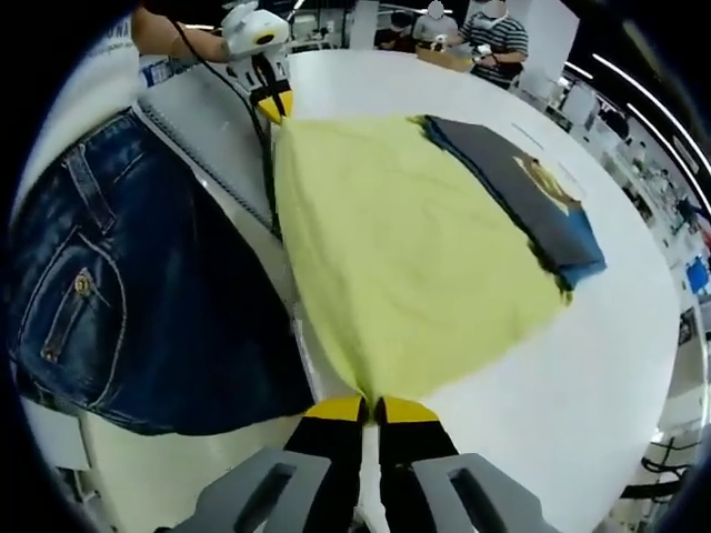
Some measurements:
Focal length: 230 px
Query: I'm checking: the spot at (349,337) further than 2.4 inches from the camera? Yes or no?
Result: Yes.
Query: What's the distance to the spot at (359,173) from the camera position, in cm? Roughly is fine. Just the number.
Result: 22
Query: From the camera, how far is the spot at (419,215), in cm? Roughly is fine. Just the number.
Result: 20
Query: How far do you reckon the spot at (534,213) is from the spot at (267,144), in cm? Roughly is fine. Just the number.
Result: 36
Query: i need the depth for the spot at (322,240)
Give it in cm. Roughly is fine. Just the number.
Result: 16
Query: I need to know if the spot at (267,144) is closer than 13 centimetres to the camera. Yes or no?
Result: No.
